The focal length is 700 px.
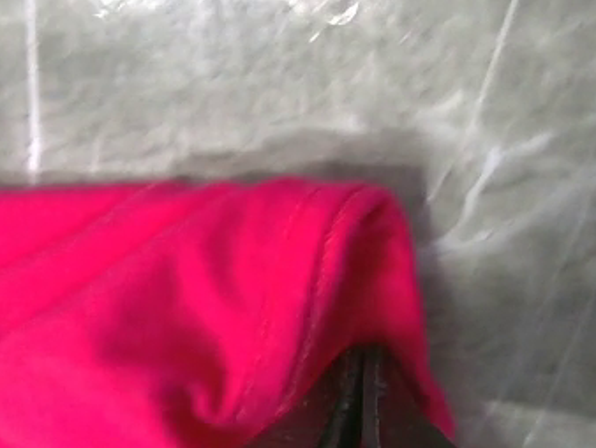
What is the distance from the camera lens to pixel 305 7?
128mm

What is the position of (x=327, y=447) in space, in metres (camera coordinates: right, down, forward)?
(0.004, 0.032, 0.098)

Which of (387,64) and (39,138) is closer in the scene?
(387,64)

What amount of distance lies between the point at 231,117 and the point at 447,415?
2.95 inches

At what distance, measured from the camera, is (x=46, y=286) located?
167 mm

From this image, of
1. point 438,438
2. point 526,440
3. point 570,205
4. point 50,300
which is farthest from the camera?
point 50,300

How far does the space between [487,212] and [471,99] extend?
0.021m

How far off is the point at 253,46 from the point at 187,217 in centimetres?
3.8

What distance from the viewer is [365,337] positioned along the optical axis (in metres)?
0.139

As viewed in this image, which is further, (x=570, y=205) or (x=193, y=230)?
(x=193, y=230)

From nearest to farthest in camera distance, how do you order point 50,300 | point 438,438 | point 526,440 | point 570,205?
point 438,438 < point 570,205 < point 526,440 < point 50,300

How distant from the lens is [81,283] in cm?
16.3

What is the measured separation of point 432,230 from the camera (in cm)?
13.4

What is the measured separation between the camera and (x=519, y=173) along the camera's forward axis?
0.123m

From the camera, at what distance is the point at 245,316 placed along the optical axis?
14.7cm

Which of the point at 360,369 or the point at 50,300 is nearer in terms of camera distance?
the point at 360,369

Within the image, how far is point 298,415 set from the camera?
0.339 ft

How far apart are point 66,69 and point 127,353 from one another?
0.203 feet

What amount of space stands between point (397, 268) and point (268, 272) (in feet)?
0.086

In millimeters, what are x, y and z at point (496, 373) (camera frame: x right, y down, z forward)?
(42, 31, 140)

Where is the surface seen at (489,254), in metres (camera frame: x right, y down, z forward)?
(0.037, 0.006, 0.131)

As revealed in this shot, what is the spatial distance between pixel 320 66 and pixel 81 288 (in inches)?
2.97

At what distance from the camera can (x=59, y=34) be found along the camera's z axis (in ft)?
0.494
